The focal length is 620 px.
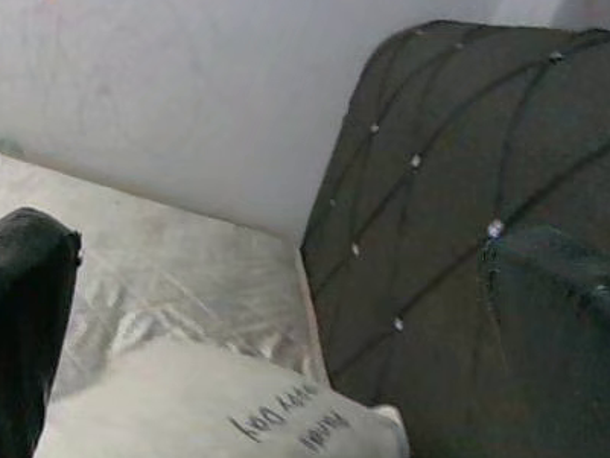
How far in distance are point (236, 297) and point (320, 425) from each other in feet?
1.743

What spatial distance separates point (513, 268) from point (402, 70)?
1.008 metres

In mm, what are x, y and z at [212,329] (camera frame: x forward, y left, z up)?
(950, 141, -153)

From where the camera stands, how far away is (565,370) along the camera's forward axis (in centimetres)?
8.6

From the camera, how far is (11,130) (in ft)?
4.350

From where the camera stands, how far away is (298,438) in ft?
1.729

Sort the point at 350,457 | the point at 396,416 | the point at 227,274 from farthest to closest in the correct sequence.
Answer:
1. the point at 227,274
2. the point at 396,416
3. the point at 350,457

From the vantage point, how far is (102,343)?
0.824 m

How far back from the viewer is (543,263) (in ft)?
0.300

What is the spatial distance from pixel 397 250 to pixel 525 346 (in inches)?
28.38

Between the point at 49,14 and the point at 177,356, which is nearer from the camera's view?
the point at 177,356

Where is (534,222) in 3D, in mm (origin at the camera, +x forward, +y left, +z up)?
(544, -191, 6)

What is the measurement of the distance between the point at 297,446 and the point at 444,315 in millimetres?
212

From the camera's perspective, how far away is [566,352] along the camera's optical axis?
8.5 cm

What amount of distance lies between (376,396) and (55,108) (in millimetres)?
971

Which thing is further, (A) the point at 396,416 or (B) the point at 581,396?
(A) the point at 396,416

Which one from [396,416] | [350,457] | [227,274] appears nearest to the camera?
[350,457]

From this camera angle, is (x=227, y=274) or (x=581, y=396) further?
(x=227, y=274)

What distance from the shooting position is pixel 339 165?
1.263 metres

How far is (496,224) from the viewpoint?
59.8cm

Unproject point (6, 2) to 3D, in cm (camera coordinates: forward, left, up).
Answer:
(125.1, 63.0, 48.2)

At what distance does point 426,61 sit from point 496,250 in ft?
3.017

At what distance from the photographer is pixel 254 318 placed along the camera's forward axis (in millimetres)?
1029
